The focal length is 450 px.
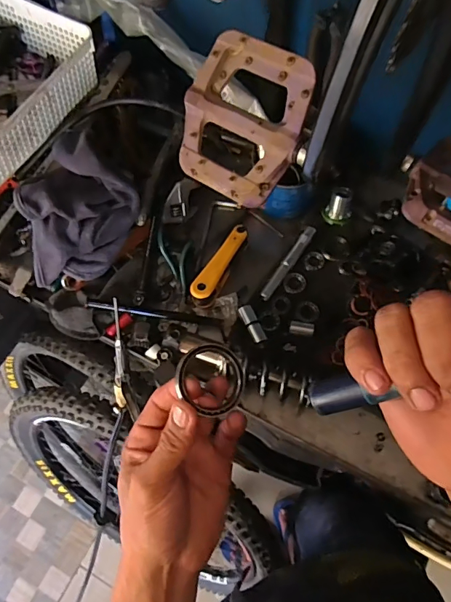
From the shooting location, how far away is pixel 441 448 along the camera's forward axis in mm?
243

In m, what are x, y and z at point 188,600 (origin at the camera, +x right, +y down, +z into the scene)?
(-0.027, 0.216, 0.322)

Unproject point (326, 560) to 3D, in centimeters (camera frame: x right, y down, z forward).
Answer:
(12.5, 32.0, 55.3)

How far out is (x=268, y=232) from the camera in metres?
0.68

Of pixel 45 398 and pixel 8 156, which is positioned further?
pixel 45 398

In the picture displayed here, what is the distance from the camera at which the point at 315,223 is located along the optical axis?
26.48 inches

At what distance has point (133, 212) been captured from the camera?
582 mm

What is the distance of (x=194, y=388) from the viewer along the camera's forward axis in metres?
0.31

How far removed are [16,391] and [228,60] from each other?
107.6 cm

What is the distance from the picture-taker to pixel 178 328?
561 mm

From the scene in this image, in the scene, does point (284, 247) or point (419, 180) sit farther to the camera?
point (284, 247)

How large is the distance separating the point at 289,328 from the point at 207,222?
207mm

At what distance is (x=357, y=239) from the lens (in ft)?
2.14

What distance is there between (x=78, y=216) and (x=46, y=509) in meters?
1.09

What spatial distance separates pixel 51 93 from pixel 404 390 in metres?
0.58

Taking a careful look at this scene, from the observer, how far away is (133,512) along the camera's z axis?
306mm

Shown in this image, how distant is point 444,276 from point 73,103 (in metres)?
0.57

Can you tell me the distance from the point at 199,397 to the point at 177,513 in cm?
8.1

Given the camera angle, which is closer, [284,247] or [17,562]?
[284,247]

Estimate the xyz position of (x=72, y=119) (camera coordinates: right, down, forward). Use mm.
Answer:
(-215, -255, 630)

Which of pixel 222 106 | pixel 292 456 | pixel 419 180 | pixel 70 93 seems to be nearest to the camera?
pixel 222 106

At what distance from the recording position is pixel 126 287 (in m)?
0.61

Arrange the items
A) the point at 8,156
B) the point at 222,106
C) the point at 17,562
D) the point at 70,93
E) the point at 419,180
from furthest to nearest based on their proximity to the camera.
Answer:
the point at 17,562, the point at 70,93, the point at 8,156, the point at 419,180, the point at 222,106
